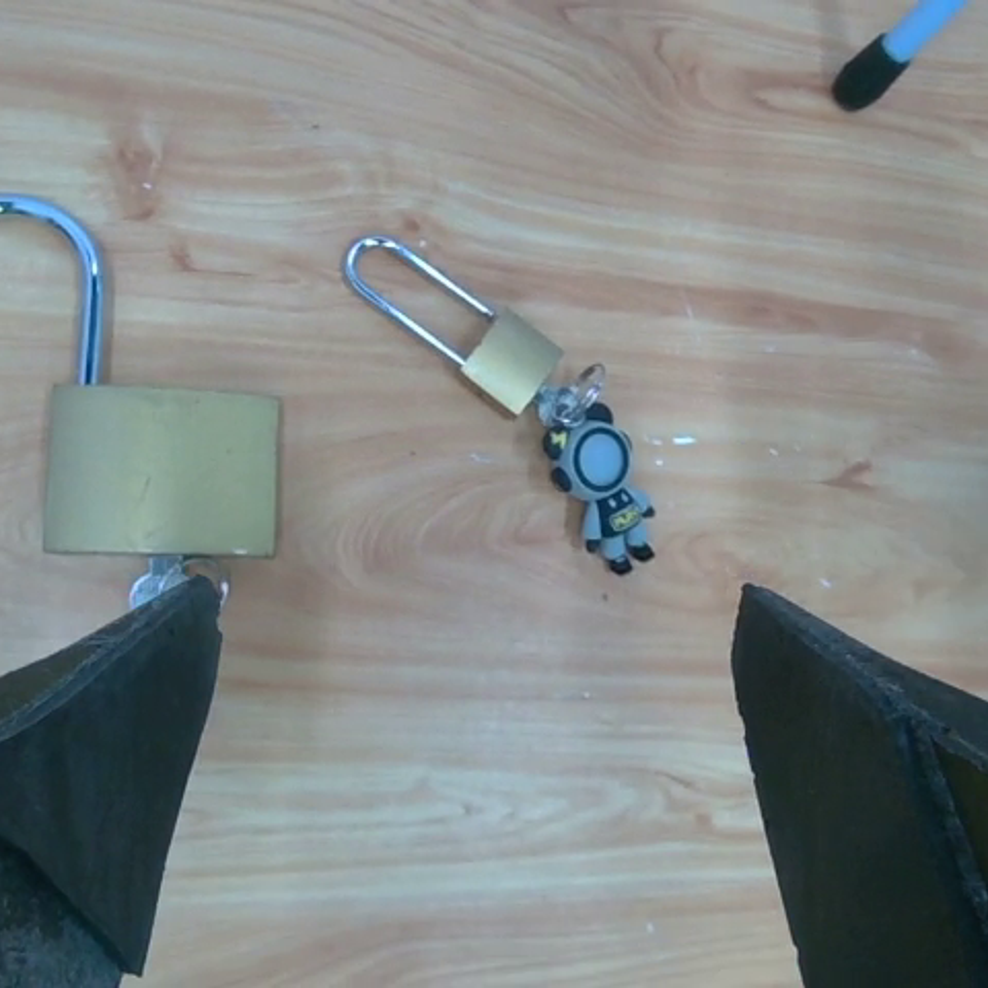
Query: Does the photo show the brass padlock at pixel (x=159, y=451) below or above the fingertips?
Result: above
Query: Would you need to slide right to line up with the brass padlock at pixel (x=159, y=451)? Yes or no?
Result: no
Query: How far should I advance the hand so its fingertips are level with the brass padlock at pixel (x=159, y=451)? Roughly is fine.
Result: approximately 10 centimeters
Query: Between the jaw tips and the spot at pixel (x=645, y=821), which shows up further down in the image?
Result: the spot at pixel (x=645, y=821)
